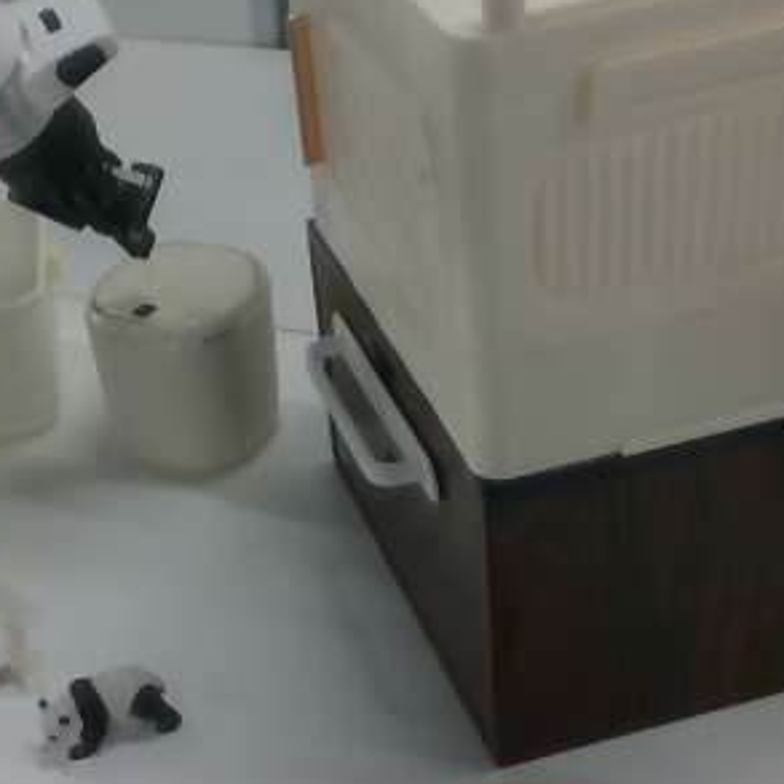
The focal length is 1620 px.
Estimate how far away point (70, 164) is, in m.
1.05
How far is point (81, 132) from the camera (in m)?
1.05
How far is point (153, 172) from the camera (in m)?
1.09
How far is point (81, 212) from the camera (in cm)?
112.8
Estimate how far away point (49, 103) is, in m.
1.01
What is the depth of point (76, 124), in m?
1.05
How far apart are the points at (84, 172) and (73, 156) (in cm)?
2.5
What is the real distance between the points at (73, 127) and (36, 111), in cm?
4.4
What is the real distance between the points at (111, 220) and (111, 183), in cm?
4.7
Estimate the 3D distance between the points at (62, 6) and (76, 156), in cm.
9.6
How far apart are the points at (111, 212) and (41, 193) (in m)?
0.07
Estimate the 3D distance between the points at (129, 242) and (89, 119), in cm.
12.0
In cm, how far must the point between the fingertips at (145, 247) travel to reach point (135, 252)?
1.4
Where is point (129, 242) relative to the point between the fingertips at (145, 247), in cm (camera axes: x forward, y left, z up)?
-2.7, 1.0, 0.1
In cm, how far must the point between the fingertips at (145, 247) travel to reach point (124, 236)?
3.6
